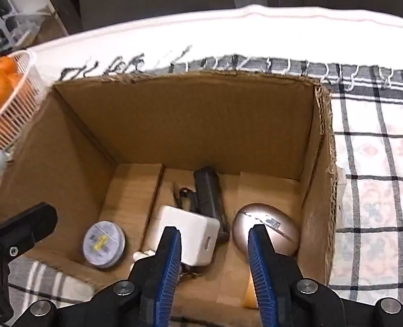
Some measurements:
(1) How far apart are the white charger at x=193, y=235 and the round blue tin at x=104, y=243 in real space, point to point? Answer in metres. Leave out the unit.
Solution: 0.099
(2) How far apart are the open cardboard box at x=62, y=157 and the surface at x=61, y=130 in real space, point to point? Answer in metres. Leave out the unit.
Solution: 0.026
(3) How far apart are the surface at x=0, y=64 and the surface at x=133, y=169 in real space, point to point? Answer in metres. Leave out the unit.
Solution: 0.432
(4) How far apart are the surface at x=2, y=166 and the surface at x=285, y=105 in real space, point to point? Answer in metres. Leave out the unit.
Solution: 0.430
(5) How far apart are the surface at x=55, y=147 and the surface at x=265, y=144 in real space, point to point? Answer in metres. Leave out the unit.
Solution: 0.193
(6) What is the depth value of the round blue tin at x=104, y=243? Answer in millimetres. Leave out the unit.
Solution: 268
